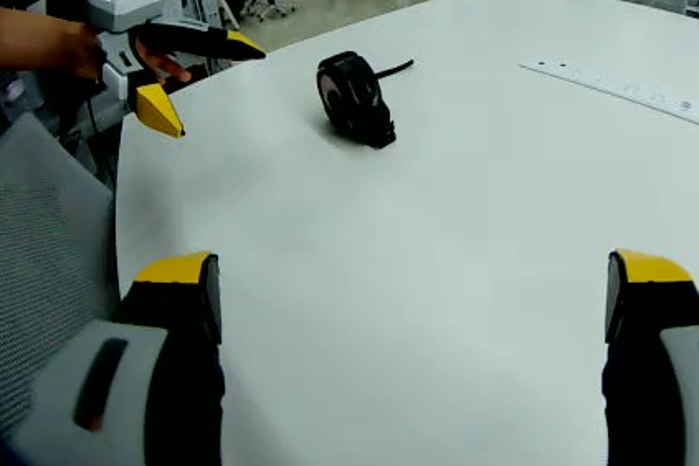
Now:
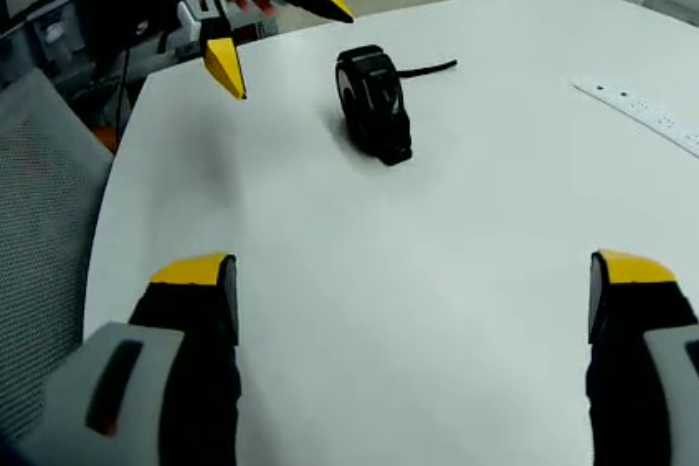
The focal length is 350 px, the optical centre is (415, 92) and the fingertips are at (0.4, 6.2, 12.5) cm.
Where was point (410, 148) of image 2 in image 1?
[393, 132]
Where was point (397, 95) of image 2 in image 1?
[376, 89]
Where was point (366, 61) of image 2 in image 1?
[346, 65]
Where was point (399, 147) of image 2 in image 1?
[385, 132]
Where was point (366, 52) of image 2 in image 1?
[343, 57]
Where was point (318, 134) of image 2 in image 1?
[306, 135]
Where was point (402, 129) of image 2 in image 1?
[384, 118]
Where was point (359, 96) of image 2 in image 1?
[345, 94]
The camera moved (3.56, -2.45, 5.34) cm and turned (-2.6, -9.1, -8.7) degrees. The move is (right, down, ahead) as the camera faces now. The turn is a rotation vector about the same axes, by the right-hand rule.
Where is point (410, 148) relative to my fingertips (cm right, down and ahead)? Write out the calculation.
Match in image 1: (393, 132)
Lens distortion: small
With the camera's turn undone = (393, 132) rotated by (2.6, 9.1, 8.7) degrees = (444, 116)
Shift in x = 444 - 410 = 34 px
Pixels from centre = 444 - 415 = 29 px
Depth = (focal length × move right - pixels from centre × move ahead) / shift = (350 × 3.56 - 29 × 5.34) / 34 = (1246 - 154.86) / 34 = 1091.14 / 34 = 32.1 cm
Right of the camera = (x - centre x) × depth / focal length = (410 - 415) × 32.1 / 350 = -0.5 cm
Down from the camera = (y - centre y) × depth / focal length = (148 - 92) × 32.1 / 350 = 5.1 cm
From the fingertips = (right, down, depth) - fingertips = (-0.5, 5.1, 32.1) - (0.4, 6.2, 12.5) = (-0.9, -1.1, 19.6) cm
Would the fingertips close on that exact spot? no
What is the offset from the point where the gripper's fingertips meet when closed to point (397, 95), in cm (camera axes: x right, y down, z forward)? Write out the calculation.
Match in image 1: (376, 89)
Lens distortion: small
With the camera's turn undone = (376, 89) rotated by (2.6, 9.1, 8.7) degrees = (434, 72)
Shift in x = 434 - 397 = 37 px
Pixels from centre = 434 - 415 = 19 px
Depth = (focal length × move right - pixels from centre × move ahead) / shift = (350 × 3.56 - 19 × 5.34) / 37 = (1246 - 101.46) / 37 = 1144.54 / 37 = 30.9 cm
Right of the camera = (x - centre x) × depth / focal length = (397 - 415) × 30.9 / 350 = -1.6 cm
Down from the camera = (y - centre y) × depth / focal length = (95 - 92) × 30.9 / 350 = 0.3 cm
From the fingertips = (right, down, depth) - fingertips = (-1.6, 0.3, 30.9) - (0.4, 6.2, 12.5) = (-2.0, -5.9, 18.4) cm
Would the fingertips close on that exact spot? no
